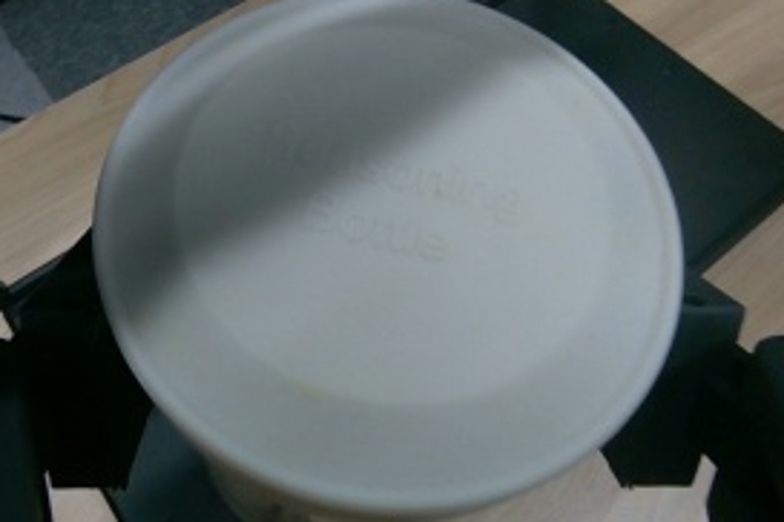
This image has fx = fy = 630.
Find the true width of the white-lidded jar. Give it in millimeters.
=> Width-wise, the white-lidded jar comes in at 69 mm.
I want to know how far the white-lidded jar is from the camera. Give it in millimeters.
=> The white-lidded jar lies at roughly 73 mm from the camera.
